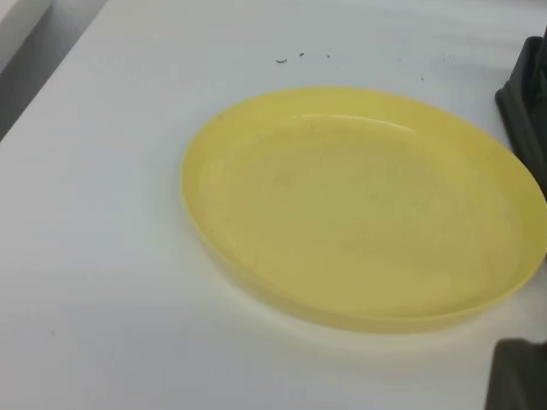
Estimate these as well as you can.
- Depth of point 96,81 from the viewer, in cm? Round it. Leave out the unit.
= 45
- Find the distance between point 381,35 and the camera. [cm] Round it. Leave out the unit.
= 55
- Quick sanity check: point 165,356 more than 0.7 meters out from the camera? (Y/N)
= N
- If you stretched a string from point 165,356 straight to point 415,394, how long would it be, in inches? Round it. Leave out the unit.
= 4
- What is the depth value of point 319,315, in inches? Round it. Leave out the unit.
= 12
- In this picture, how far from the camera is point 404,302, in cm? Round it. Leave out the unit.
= 33
